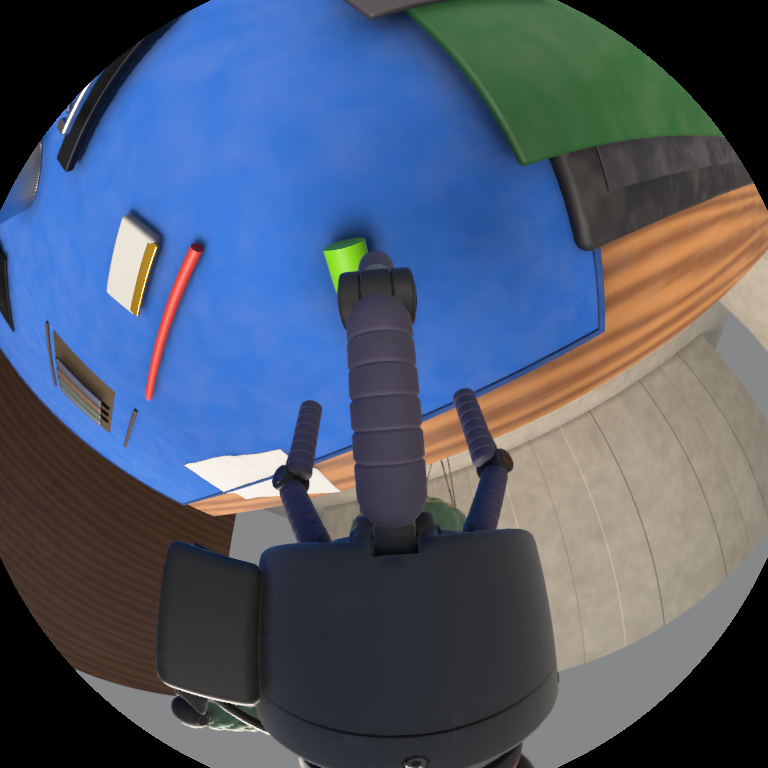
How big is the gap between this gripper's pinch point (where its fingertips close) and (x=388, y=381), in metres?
0.09

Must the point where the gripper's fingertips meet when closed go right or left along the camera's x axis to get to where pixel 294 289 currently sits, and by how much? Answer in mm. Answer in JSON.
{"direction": "left", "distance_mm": 69}

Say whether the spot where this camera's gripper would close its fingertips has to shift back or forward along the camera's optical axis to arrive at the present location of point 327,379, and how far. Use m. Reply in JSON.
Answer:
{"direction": "forward", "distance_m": 0.112}

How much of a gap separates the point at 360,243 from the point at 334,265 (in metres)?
0.02

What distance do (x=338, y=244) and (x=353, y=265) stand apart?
0.02 meters

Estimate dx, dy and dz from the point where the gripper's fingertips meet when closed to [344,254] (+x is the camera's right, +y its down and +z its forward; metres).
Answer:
(-0.024, -0.069, 0.004)

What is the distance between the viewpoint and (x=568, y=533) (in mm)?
1222

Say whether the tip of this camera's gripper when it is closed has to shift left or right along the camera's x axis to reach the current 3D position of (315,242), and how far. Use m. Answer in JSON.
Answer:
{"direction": "left", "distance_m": 0.048}

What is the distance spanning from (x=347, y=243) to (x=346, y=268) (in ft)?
0.06

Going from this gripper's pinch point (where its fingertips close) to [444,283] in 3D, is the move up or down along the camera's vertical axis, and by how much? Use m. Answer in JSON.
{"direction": "up", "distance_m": 0.069}

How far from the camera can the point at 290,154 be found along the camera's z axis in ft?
0.35

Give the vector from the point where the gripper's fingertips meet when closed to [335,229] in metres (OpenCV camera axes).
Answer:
(-0.033, -0.097, 0.015)

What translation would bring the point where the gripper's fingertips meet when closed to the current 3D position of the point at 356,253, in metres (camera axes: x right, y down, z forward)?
(-0.017, -0.071, 0.006)

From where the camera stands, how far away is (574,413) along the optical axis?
163.3 centimetres

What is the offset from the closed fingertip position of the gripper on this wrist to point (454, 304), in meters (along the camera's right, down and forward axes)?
(0.057, -0.056, 0.060)

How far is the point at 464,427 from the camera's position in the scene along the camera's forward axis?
132 millimetres

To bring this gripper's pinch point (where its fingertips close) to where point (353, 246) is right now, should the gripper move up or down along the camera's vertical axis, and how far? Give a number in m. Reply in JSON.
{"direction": "up", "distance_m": 0.073}

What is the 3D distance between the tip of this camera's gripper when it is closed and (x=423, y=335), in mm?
94

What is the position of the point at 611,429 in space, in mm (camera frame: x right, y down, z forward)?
(1796, 359, 1413)

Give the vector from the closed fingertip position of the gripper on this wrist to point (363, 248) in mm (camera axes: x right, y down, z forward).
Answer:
(-13, -75, 8)
